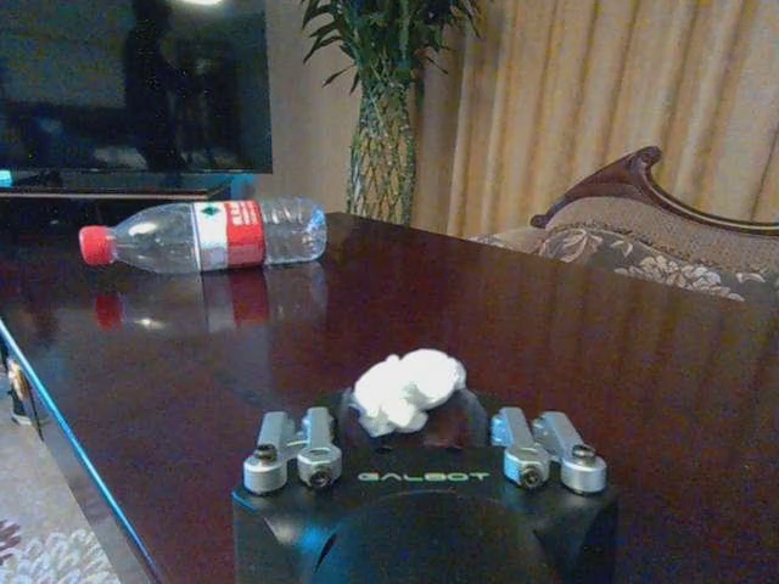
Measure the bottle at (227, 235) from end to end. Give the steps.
Actual span ≈ 20.3 cm
Opposite edges: (80, 243), (325, 231)
Apparent span = √((325 − 80)² + (243 − 231)²) = 245 px
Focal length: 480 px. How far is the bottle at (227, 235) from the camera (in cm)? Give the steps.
Depth = focal length × actual span / apparent span = 480 × 20.3 / 245 = 39.8 cm
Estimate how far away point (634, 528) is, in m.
0.173
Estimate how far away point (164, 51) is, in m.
2.047
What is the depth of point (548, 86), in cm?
214.7
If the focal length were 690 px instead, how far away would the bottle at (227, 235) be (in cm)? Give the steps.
Depth = focal length × actual span / apparent span = 690 × 20.3 / 245 = 57.2 cm
